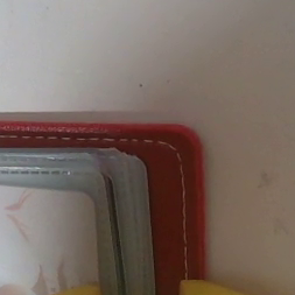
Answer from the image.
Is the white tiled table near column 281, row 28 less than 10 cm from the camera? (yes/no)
Yes
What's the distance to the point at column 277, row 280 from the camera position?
Looks like 9.3 cm.
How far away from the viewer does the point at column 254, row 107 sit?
It's 8.3 cm away.
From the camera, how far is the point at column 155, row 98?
About 8.7 cm.
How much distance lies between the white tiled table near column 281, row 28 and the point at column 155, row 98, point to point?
My estimate is 2.5 cm.
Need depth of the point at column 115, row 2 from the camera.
8.3 cm.
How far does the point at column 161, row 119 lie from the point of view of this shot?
It's 8.8 cm away.
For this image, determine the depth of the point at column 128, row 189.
The depth is 8.9 cm.
